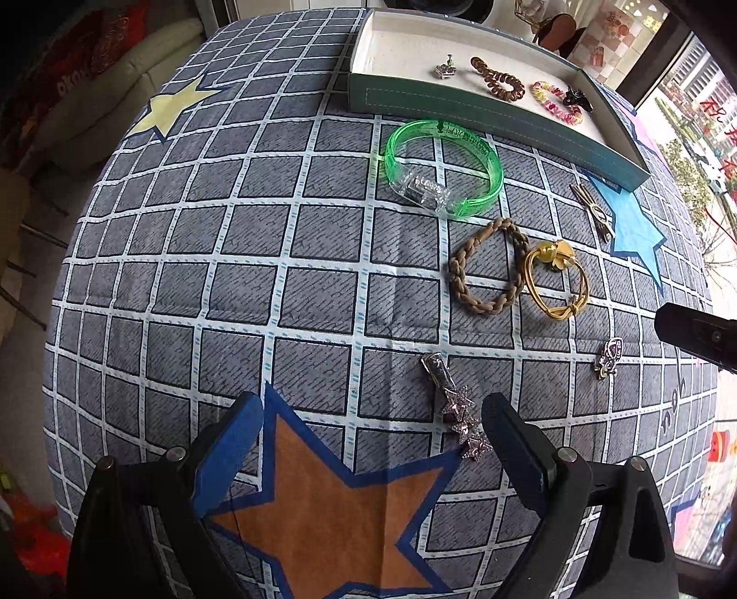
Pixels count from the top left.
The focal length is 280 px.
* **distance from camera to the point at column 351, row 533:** 11.6 centimetres.
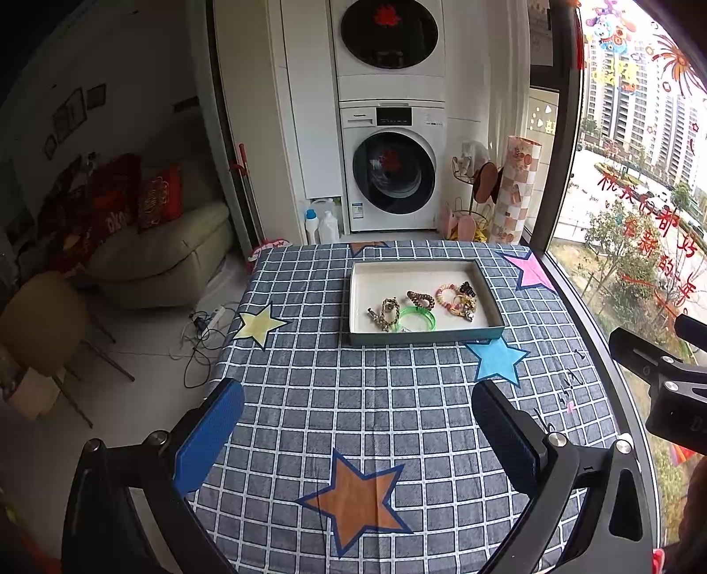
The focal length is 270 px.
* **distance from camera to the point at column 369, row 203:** 163.5 centimetres.
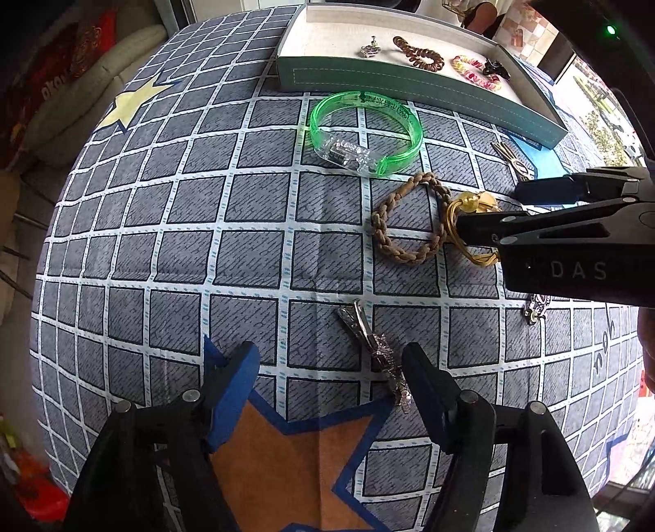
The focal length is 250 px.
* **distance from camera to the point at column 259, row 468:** 10.7 centimetres.
